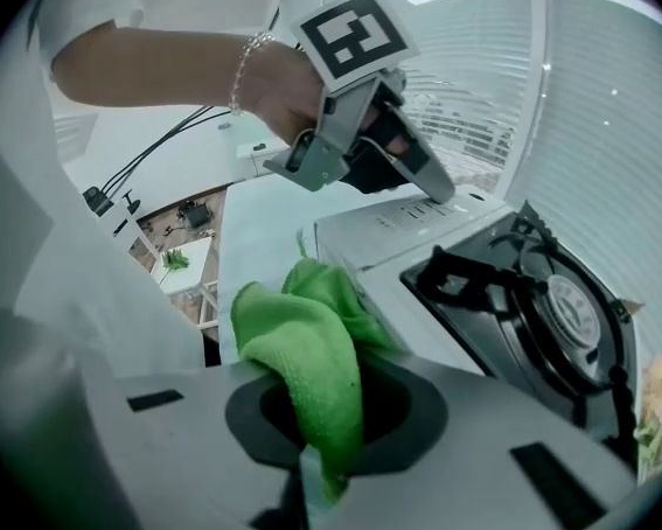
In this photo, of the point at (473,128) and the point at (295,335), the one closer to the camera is the point at (295,335).
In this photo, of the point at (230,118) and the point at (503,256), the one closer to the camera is the point at (503,256).
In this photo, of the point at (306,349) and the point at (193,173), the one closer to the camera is the point at (306,349).
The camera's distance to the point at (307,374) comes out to 7 centimeters.
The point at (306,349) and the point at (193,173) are 357 centimeters apart.
